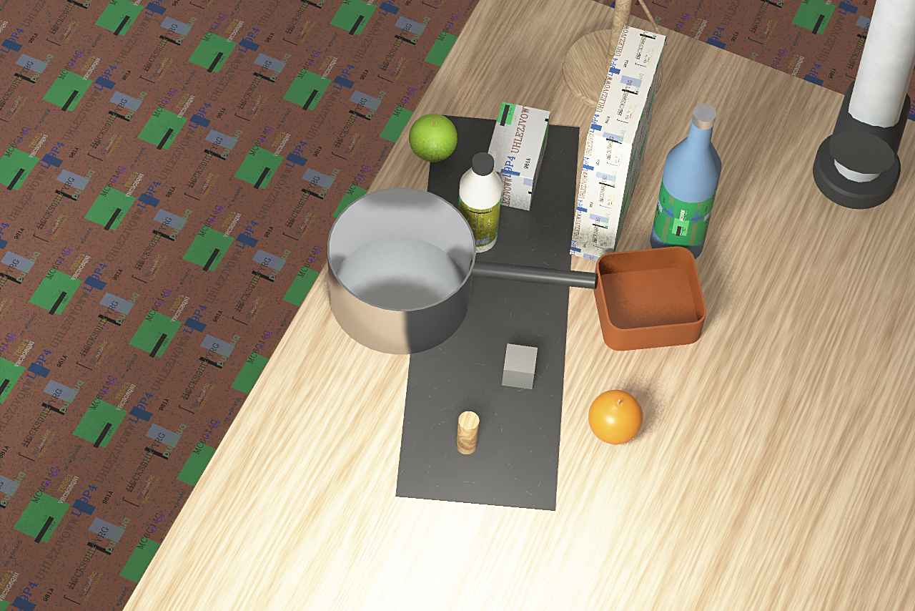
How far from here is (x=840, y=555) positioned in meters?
3.152

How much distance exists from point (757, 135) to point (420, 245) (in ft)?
1.747

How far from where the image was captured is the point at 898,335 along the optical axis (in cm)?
333.9

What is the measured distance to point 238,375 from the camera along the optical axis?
13.160ft

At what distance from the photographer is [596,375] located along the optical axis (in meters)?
3.283

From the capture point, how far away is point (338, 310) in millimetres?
3275

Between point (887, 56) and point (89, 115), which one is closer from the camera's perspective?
point (887, 56)

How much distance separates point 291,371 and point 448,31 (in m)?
1.317

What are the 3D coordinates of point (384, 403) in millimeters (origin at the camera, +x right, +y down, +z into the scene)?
(-98, 132, 3244)

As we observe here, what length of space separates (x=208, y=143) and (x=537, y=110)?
1.009 m

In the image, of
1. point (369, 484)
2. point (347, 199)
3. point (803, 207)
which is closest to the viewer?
point (369, 484)

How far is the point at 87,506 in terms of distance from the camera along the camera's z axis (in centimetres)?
386.8

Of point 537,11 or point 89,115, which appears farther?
point 89,115

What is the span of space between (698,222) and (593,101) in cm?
30.8

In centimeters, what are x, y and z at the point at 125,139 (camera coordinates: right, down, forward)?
(-58.6, -29.3, 426.0)

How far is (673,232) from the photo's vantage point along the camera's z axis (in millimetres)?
3327

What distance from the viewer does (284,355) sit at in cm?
327.7
